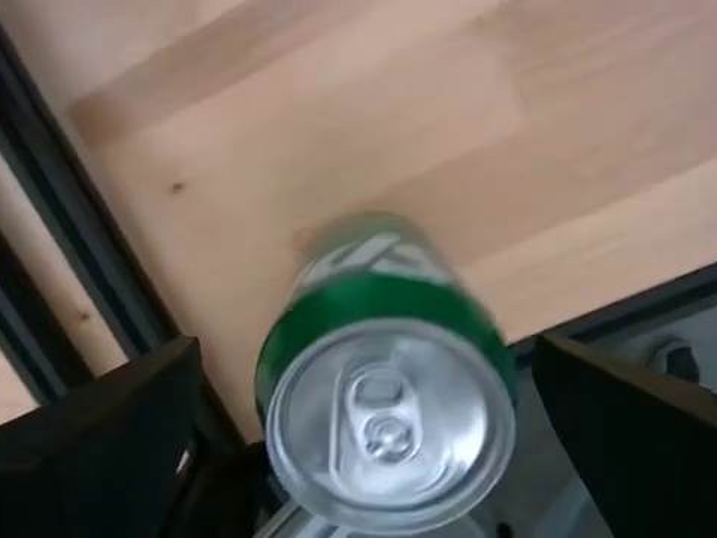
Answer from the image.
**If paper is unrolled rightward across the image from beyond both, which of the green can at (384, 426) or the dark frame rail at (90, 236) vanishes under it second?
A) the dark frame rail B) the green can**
B

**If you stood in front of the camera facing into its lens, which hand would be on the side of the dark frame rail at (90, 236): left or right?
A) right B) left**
A

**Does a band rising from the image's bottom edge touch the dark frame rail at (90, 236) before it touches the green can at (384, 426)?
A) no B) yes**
A

